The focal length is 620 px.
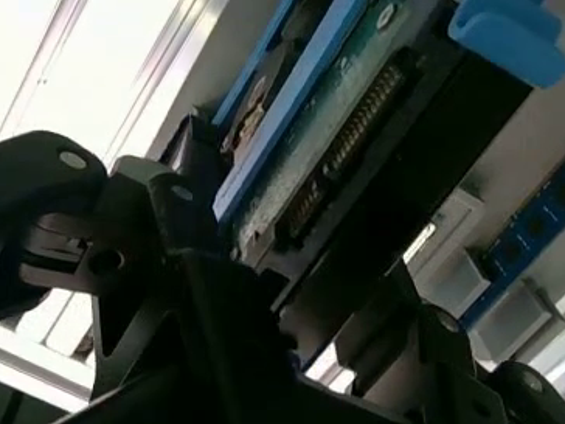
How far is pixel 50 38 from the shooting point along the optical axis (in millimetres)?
243

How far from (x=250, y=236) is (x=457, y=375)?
4.6 cm

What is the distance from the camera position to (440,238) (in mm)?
276

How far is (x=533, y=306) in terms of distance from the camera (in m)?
0.290

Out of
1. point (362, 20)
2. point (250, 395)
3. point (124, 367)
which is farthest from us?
point (362, 20)

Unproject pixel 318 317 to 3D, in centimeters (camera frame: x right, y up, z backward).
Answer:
(0.7, -2.0, -11.7)

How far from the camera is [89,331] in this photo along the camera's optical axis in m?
0.315

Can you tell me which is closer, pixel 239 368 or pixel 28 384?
pixel 239 368

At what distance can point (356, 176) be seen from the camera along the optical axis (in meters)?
0.107

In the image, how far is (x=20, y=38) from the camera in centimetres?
24.2

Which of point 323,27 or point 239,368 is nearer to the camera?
point 239,368

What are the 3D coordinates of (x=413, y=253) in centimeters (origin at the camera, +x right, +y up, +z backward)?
(5.8, -1.9, -27.7)

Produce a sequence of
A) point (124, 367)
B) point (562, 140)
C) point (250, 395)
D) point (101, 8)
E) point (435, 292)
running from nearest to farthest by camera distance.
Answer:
point (250, 395)
point (124, 367)
point (101, 8)
point (562, 140)
point (435, 292)

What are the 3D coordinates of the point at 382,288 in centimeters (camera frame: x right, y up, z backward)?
(2.0, -1.6, -12.8)

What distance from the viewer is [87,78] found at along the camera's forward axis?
0.824 ft

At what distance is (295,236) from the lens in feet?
0.368

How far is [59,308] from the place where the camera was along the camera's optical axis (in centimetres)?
30.4

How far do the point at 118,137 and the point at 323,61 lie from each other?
152 mm

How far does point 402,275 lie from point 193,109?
144 millimetres

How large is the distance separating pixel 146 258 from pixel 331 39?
62 mm

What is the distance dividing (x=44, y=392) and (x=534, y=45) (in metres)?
0.313

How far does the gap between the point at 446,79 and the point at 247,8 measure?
154 mm
